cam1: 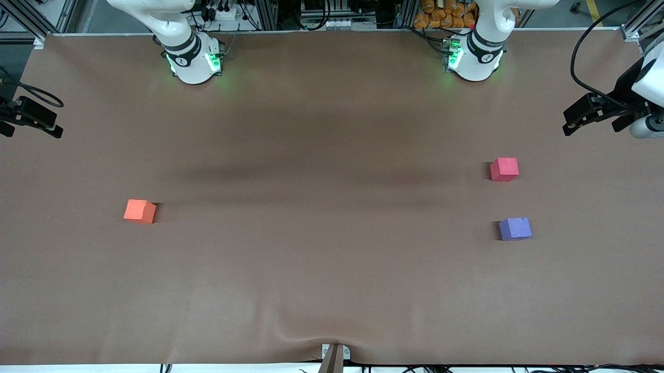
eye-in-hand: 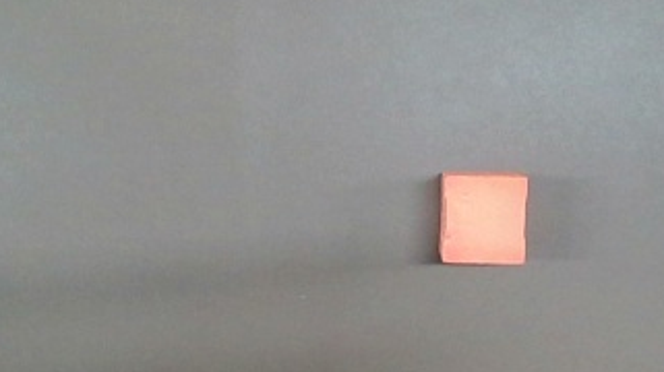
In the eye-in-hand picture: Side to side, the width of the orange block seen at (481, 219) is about 64mm.
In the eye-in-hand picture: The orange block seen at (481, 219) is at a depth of 592mm.
